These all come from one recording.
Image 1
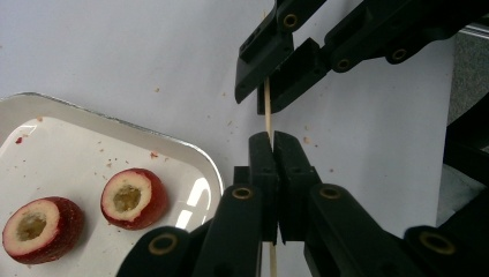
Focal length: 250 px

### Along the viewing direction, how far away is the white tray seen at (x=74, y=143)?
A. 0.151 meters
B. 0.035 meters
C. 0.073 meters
A. 0.151 meters

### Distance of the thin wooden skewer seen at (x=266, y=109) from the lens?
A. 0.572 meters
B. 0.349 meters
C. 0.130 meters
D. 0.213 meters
C. 0.130 meters

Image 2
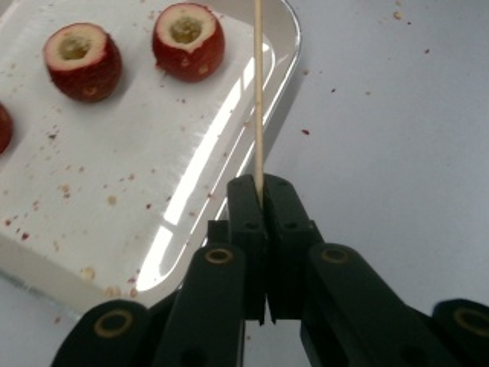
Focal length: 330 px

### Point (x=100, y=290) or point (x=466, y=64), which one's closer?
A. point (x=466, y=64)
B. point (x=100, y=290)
B. point (x=100, y=290)

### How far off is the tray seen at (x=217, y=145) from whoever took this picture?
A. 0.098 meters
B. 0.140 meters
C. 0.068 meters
B. 0.140 meters

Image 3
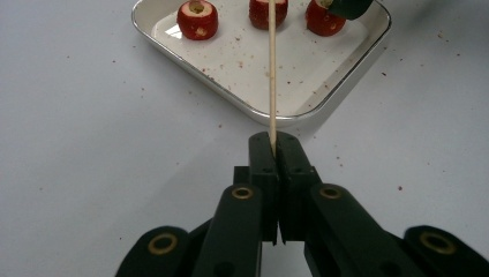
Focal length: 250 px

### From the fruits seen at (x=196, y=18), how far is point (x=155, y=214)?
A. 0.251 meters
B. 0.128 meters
B. 0.128 meters

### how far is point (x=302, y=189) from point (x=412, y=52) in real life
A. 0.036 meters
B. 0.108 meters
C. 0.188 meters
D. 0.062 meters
C. 0.188 meters

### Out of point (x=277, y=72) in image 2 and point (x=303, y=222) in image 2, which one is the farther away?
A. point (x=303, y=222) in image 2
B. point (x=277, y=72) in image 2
B. point (x=277, y=72) in image 2

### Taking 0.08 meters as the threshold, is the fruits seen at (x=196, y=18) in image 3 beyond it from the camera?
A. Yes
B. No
A. Yes

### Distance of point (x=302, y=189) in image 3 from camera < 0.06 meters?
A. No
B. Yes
A. No

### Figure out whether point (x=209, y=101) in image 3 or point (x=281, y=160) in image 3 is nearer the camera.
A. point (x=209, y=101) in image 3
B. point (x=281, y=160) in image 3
B. point (x=281, y=160) in image 3

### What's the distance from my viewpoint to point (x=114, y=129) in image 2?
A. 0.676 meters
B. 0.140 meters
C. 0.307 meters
B. 0.140 meters

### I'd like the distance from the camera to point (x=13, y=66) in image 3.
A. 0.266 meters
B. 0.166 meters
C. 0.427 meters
B. 0.166 meters

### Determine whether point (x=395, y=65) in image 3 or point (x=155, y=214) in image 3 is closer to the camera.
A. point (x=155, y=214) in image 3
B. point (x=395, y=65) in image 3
A. point (x=155, y=214) in image 3

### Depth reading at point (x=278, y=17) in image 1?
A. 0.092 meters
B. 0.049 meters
A. 0.092 meters

